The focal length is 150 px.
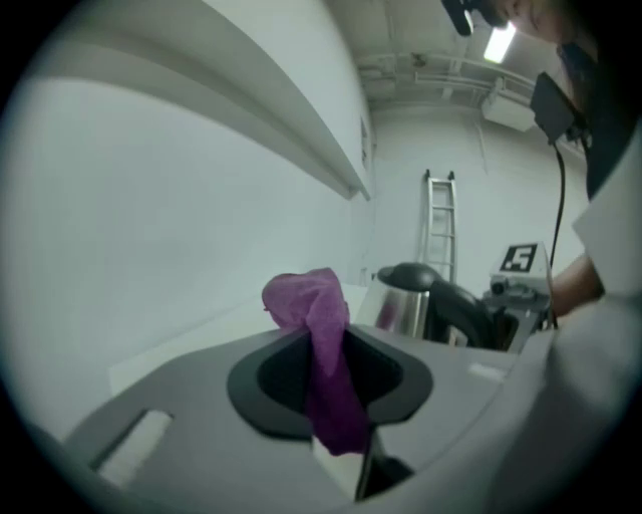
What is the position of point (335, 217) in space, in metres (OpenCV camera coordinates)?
(0.113, -0.279, 1.143)

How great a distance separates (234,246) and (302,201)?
0.406m

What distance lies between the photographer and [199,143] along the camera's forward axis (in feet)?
0.798

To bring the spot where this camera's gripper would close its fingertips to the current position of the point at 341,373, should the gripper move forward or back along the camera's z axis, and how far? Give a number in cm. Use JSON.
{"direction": "back", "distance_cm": 2.6}

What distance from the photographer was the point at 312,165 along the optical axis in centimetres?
72.3

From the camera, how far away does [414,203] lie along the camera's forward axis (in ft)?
5.617

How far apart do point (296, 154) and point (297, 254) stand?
468 mm

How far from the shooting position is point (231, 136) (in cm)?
31.0

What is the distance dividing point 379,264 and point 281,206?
1756mm

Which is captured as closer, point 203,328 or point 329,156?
point 203,328

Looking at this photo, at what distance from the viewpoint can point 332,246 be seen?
116.9 centimetres

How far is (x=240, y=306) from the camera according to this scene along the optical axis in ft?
1.531

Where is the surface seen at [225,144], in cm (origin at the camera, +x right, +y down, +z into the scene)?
(-24.8, -28.4, 30.4)

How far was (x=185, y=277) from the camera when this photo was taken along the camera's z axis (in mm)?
292

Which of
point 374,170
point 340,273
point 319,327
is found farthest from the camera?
point 374,170

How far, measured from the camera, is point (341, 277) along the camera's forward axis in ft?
4.944

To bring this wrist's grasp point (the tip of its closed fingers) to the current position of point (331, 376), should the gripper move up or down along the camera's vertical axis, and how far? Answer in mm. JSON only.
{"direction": "down", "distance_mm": 27}

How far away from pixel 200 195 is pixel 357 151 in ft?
3.562

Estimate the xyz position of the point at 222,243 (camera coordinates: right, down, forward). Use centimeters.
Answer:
(-27.0, -2.8, 37.2)

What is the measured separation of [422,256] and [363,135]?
1.615 metres

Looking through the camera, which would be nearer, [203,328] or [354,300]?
[203,328]

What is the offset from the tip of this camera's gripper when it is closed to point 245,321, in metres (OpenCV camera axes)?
(-0.235, 0.152, 0.296)

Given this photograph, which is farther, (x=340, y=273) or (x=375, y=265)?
(x=375, y=265)

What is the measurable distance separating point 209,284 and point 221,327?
127 millimetres

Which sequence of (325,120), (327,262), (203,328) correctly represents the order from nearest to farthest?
1. (203,328)
2. (325,120)
3. (327,262)

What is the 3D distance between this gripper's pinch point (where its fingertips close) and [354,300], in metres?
0.474

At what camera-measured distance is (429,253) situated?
5.582 feet
